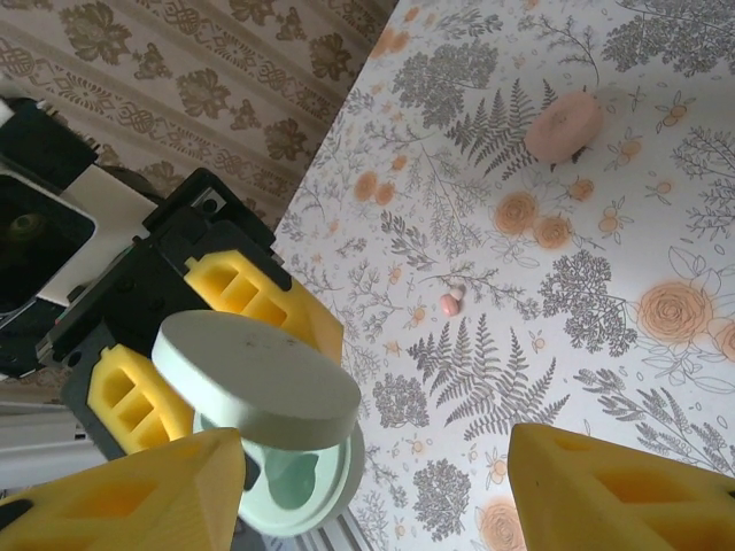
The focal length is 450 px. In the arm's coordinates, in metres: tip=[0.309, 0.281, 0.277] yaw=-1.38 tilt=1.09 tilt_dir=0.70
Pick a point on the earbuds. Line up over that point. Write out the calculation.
Earbuds: pixel (451, 301)
Spot straight below the gripper: (677, 465)
Error right in the image: about -0.137 m
Error up in the image: about 0.144 m
Image right, in the arm's axes = (cos(yaw), sin(yaw)) = (cos(-1.38), sin(-1.38)) = (0.190, -0.982)
Image up, in the arm's axes = (-sin(yaw), cos(yaw)) = (0.982, 0.190)
Move = error right * image right + error up * image up = -0.137 * (0.190, -0.982) + 0.144 * (0.982, 0.190) = (0.115, 0.162) m
Goal = tip + move = (0.309, 0.281) + (0.115, 0.162) = (0.424, 0.443) m
Distance to move = sqrt(0.115^2 + 0.162^2) = 0.199 m
Lined up to begin with (within 0.02 m)? 0.199 >= 0.02, so no
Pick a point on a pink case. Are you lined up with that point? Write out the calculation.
Pink case: pixel (564, 126)
Spot straight below the gripper: (677, 465)
Error right in the image: about -0.003 m
Error up in the image: about 0.246 m
Image right, in the arm's axes = (cos(yaw), sin(yaw)) = (cos(-1.38), sin(-1.38)) = (0.190, -0.982)
Image up, in the arm's axes = (-sin(yaw), cos(yaw)) = (0.982, 0.190)
Move = error right * image right + error up * image up = -0.003 * (0.190, -0.982) + 0.246 * (0.982, 0.190) = (0.241, 0.050) m
Goal = tip + move = (0.309, 0.281) + (0.241, 0.050) = (0.550, 0.331) m
Distance to move = sqrt(0.241^2 + 0.050^2) = 0.246 m
Lined up (within 0.02 m)? 0.246 >= 0.02, so no
